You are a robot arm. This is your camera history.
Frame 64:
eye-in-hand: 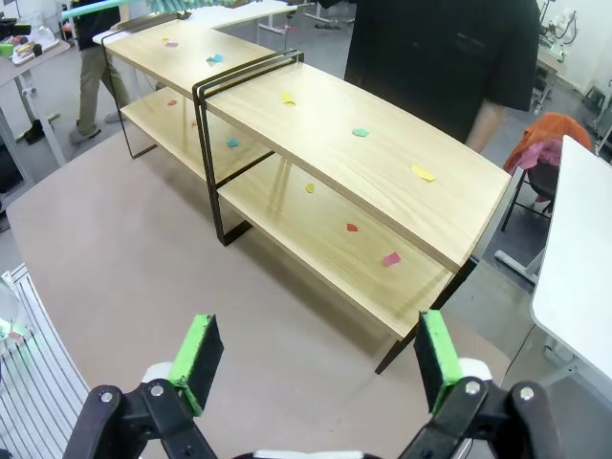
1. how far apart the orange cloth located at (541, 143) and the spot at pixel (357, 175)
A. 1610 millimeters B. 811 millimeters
A
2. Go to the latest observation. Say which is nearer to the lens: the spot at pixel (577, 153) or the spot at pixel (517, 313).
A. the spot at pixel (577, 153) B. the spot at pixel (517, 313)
A
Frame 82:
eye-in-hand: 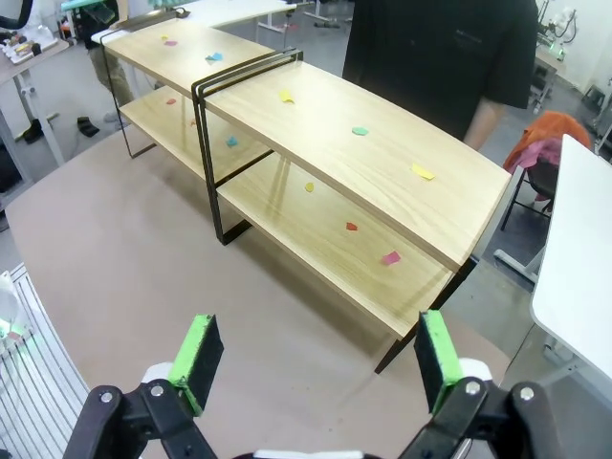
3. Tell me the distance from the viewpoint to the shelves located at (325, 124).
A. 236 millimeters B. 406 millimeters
B
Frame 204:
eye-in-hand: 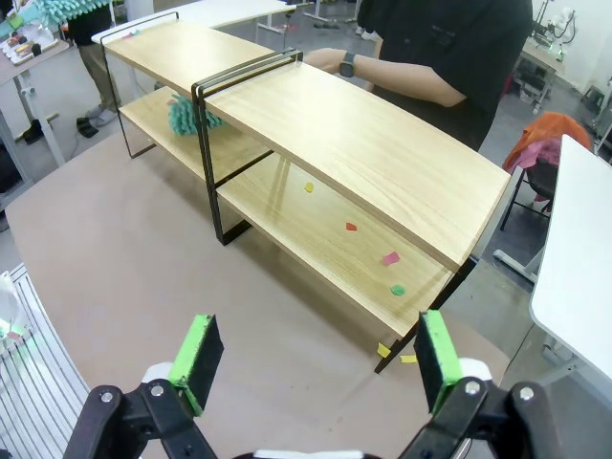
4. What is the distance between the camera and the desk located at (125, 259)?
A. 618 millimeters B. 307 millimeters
A
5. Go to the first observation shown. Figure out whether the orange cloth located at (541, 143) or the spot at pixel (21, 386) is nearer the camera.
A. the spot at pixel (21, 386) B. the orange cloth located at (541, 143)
A
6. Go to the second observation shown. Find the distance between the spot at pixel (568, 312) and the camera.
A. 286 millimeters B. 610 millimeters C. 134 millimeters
B
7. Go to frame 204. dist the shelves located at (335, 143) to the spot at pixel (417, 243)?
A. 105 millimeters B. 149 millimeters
B
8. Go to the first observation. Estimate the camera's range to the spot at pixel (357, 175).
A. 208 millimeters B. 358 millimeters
B
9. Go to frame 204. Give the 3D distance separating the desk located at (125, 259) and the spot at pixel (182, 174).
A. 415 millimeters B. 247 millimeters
B
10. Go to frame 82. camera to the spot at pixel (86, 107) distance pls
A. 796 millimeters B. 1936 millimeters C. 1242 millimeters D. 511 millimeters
B
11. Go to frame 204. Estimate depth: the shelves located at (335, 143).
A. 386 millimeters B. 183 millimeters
A
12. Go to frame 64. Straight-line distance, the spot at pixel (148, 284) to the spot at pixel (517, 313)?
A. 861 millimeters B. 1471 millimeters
B
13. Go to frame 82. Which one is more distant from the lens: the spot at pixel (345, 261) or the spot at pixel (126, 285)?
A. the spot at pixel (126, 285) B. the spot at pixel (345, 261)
A
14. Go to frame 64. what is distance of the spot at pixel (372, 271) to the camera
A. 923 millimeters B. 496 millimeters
B
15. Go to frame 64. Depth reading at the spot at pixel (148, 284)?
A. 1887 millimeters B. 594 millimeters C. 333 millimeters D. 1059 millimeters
B
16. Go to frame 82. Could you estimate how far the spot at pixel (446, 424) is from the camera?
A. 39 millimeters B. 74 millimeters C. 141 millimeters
B
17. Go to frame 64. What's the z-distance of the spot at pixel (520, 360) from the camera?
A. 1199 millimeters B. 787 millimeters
A
